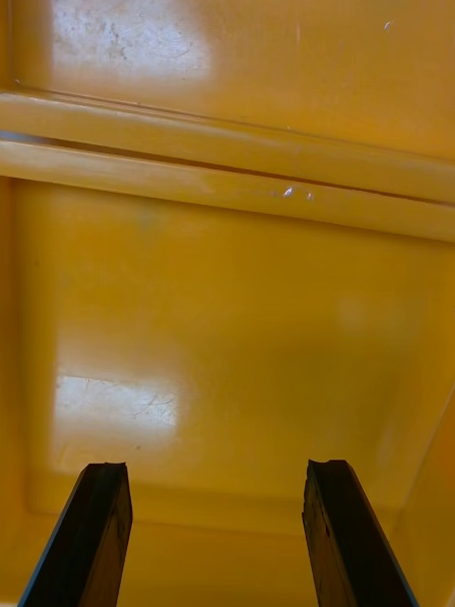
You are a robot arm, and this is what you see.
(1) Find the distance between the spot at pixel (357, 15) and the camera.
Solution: 7.6 in
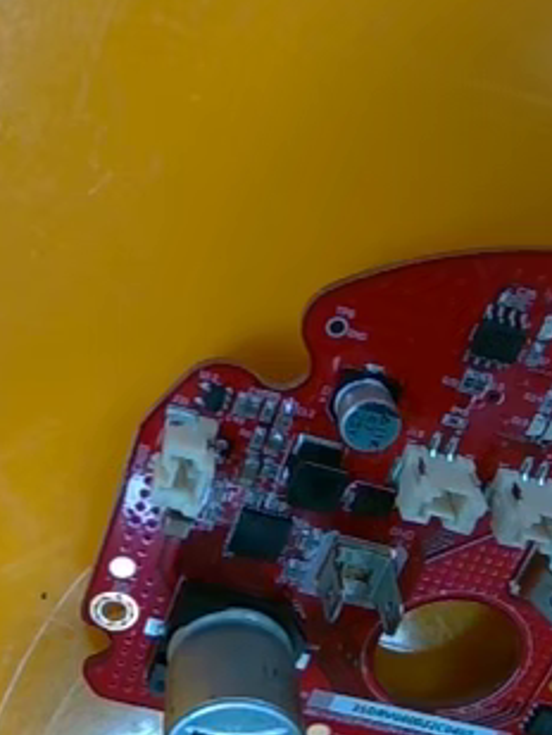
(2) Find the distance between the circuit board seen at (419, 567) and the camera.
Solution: 4.5 in
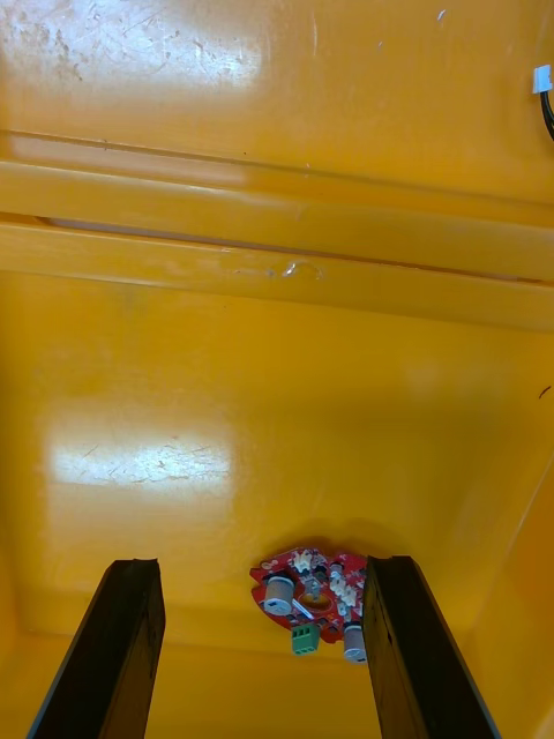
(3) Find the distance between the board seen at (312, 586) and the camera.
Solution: 10.4 in
